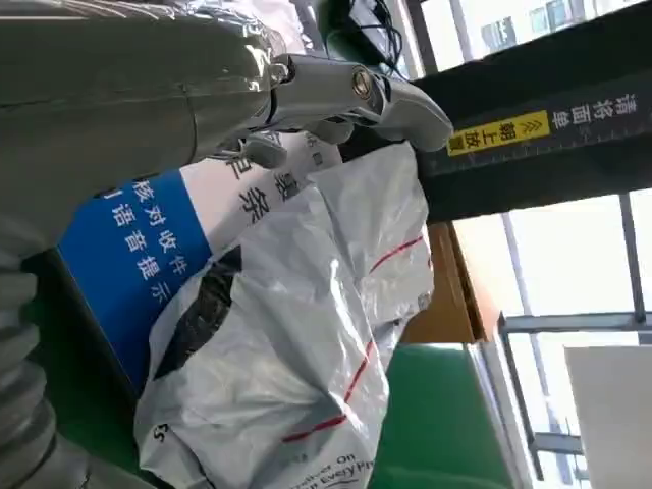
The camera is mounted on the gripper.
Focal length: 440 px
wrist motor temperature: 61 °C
### Say the depth of the parcel at column 302, row 337. [centimeters] Digits only.
26.0

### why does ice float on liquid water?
Ice is less dense than liquid water, so it floats.

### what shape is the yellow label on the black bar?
Rectangular

### Checking: how far is pixel column 496, row 178 from my camera right now? [centimeters] Digits only.
40.3

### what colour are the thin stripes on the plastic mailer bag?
The thin stripes on the bag are red.

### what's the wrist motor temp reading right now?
The wrist motor is reading 61 °C.

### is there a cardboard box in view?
Yes, partly hidden

### Compute the depth difference, pixel column 438, row 91 minus the board at column 133, row 246. [centimeters] Digits only.
13.1

